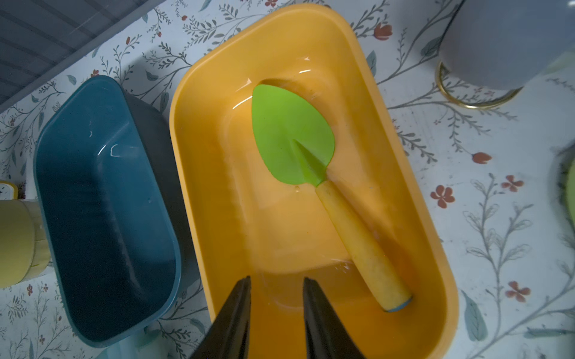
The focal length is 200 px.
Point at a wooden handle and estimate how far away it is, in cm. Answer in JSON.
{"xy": [392, 294], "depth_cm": 13.9}
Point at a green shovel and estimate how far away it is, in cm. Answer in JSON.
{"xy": [292, 131], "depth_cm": 19.8}
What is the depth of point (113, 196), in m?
0.282
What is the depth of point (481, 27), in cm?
10.9
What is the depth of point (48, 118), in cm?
35.1
